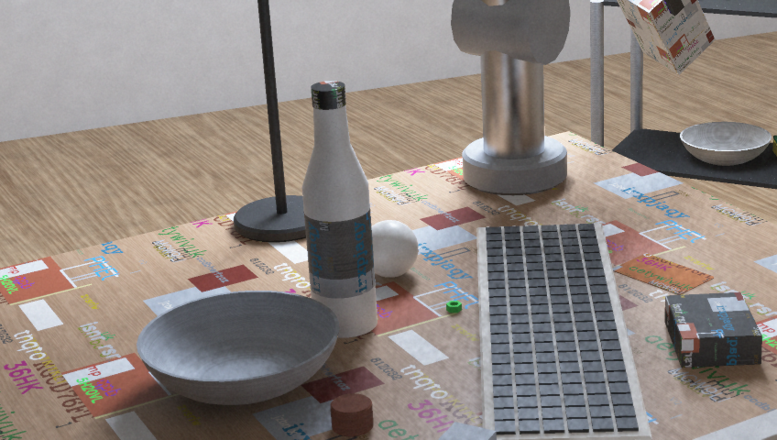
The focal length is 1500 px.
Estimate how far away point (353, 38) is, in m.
4.566
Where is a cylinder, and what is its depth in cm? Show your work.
Position in the image: (352, 414)
Opposite edges: (331, 416), (372, 413)
Apparent size = sqrt((372 - 331)^2 + (416 - 413)^2) = 41 px
True size: about 3.3 cm
Depth = focal length * true size / apparent size = 1500 * 3.3 / 41 = 120.7 cm
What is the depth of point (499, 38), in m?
1.623
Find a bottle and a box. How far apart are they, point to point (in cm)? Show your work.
Bottle: at (338, 217), depth: about 132.8 cm
Box: at (713, 330), depth: about 128.4 cm
Offset across the image: about 33.6 cm
Depth offset = 132.8 - 128.4 = 4.4 cm
Total distance = sqrt(offset across the image^2 + depth offset^2) = sqrt(33.6^2 + 4.4^2) = 33.9 cm
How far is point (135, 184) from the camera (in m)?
3.967
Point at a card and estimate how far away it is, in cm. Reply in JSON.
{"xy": [662, 273], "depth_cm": 146.1}
